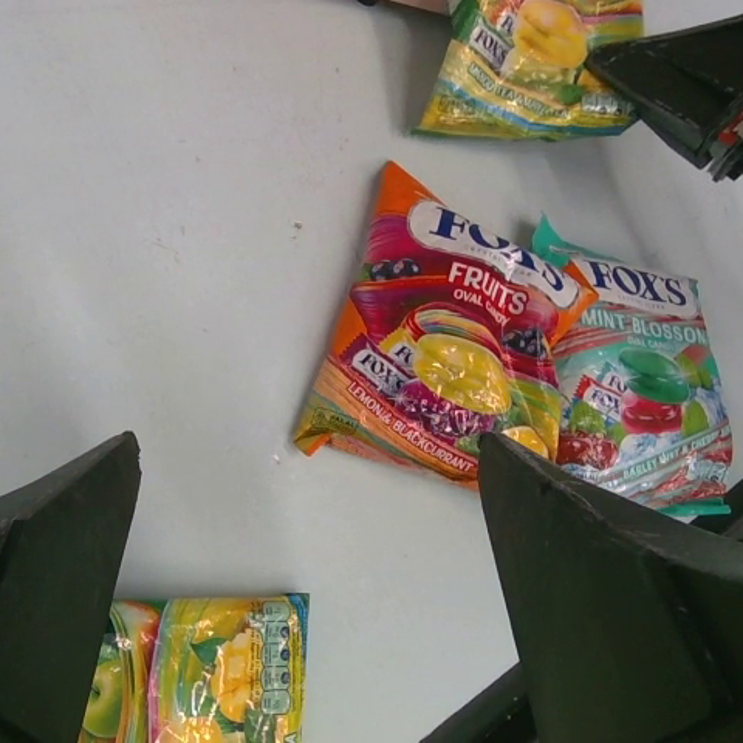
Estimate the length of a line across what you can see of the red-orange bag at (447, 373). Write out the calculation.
Actual span ≈ 12.1 cm
Opposite edges: (416, 467), (495, 235)
Apparent span = √((495 - 416)² + (467 - 235)²) = 245 px
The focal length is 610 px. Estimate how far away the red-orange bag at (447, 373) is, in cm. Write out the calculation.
Distance from the camera = focal length · actual span / apparent span = 610 · 12.1 / 245 = 30.1 cm
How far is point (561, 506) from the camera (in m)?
0.099
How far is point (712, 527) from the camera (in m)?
0.388
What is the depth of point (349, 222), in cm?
31.3
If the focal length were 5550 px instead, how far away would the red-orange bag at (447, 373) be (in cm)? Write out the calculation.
Distance from the camera = focal length · actual span / apparent span = 5550 · 12.1 / 245 = 274.1 cm
